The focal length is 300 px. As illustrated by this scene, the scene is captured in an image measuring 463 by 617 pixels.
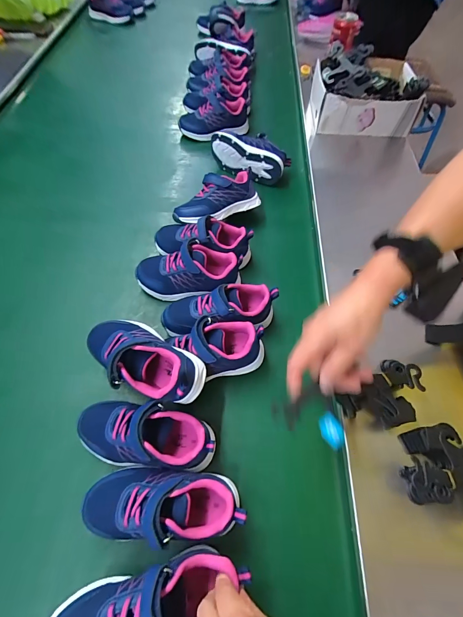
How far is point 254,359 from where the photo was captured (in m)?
0.424

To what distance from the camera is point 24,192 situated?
23.67 inches

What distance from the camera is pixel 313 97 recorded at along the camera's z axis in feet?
2.602

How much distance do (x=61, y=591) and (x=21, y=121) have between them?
3.020 ft

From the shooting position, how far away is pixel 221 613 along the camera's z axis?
24.8cm

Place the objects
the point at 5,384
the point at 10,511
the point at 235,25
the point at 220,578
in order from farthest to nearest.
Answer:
the point at 235,25 → the point at 5,384 → the point at 10,511 → the point at 220,578

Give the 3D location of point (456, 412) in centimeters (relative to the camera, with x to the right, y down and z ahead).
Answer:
(30.3, 14.0, 41.0)

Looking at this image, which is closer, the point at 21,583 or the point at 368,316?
the point at 368,316

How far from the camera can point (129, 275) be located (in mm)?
549

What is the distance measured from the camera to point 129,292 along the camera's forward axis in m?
0.526

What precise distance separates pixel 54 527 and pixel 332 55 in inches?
42.28

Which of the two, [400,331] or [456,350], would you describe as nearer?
[456,350]

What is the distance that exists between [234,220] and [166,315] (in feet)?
0.737

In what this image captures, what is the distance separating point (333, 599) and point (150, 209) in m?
0.672

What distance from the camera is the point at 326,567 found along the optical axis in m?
0.365

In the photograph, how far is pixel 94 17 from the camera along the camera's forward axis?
1.238 m

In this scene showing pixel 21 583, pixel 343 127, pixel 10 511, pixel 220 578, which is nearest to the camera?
pixel 220 578

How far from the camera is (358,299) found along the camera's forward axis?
0.299 meters

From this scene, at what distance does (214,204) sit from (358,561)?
0.556 meters

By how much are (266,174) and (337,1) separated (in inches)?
41.56

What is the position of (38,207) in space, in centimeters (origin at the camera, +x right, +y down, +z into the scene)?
(-36.8, -19.3, 58.1)

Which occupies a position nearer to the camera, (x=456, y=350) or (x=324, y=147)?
(x=456, y=350)

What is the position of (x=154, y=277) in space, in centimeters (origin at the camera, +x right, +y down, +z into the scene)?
(-12.4, -5.0, 48.8)
